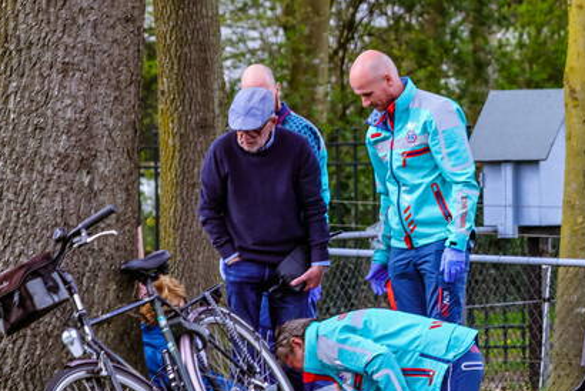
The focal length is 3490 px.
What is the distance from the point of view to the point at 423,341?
1777 centimetres

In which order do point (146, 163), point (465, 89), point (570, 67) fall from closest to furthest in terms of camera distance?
point (570, 67)
point (146, 163)
point (465, 89)

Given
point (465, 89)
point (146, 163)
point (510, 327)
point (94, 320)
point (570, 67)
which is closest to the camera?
point (94, 320)

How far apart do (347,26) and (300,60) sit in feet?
12.6

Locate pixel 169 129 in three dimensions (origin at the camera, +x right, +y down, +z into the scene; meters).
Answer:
(-0.83, -0.45, 23.67)

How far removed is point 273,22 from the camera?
4523 cm

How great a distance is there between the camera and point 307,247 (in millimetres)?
18762

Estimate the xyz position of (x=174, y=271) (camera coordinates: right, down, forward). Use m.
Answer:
(-0.80, 0.52, 23.83)

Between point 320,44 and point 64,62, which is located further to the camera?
point 320,44

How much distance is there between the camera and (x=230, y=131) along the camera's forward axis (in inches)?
747

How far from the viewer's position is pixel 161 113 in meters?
23.7

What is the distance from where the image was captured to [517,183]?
103 ft

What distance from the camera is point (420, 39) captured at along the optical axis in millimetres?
46024

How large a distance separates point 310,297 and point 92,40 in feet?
9.95

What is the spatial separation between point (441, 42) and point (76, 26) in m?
29.0

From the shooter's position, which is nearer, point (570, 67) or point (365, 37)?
point (570, 67)

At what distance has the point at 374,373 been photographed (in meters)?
17.8

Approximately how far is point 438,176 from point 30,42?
3305 mm

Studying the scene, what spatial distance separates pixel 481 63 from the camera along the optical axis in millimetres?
44827

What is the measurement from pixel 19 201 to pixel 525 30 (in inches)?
1214

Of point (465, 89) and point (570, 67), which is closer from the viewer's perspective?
point (570, 67)

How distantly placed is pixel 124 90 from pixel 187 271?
7166mm

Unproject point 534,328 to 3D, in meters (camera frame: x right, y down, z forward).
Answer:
(2.00, 1.10, 28.74)
